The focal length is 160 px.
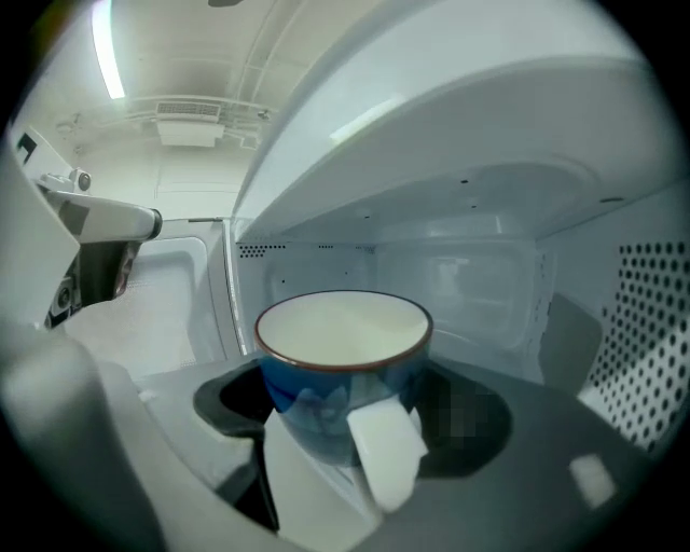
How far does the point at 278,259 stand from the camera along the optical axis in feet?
0.711

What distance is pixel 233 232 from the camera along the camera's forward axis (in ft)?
0.532

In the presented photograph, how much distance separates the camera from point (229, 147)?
2.095 meters

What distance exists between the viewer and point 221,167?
6.898 ft

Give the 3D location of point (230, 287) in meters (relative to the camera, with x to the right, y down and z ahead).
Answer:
(-0.144, 0.015, 0.177)

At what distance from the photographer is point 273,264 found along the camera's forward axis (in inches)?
8.32

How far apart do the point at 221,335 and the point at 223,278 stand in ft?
0.251

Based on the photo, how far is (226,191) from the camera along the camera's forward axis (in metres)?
2.245

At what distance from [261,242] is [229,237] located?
0.040 meters

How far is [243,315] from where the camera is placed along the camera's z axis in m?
0.187

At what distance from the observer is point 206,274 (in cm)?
15.8

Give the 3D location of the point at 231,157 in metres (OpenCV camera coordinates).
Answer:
(-2.051, -2.105, 2.171)

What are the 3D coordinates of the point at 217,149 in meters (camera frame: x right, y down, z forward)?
(-2.267, -2.227, 1.977)

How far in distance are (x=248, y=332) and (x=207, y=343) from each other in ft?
0.187

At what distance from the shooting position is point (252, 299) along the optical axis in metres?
0.196
